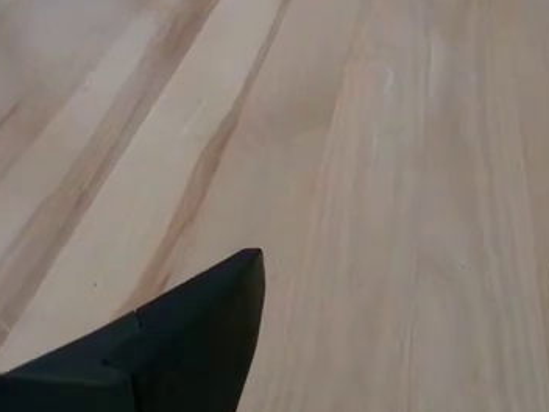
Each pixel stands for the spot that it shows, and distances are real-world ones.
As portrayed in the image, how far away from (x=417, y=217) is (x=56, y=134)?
0.587 feet

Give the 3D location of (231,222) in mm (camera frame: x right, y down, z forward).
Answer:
(-17, 7, 217)

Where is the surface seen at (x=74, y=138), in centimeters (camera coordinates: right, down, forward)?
(-9.5, -3.3, 26.3)

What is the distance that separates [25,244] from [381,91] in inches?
6.92

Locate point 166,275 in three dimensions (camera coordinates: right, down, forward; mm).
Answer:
(-40, 26, 204)

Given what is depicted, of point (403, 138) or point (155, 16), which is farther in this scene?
point (155, 16)

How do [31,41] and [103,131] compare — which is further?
[31,41]

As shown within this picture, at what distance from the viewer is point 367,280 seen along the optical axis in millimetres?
190

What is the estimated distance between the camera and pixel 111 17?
337mm

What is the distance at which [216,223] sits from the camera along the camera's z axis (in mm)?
217

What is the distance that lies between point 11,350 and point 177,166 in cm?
9.5

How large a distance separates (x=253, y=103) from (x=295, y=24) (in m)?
0.079

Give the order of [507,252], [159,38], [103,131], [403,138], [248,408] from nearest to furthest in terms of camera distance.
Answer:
[248,408] → [507,252] → [403,138] → [103,131] → [159,38]

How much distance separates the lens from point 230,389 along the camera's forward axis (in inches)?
3.59

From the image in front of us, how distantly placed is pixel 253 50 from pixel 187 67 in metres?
0.038

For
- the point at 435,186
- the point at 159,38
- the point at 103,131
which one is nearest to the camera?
the point at 435,186

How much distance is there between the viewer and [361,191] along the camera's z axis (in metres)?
0.218

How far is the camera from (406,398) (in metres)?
0.161

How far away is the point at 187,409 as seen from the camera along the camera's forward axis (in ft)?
0.249

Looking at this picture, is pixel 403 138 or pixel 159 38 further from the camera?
pixel 159 38

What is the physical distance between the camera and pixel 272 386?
17.1cm

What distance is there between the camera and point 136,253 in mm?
213

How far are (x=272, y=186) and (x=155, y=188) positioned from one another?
52mm
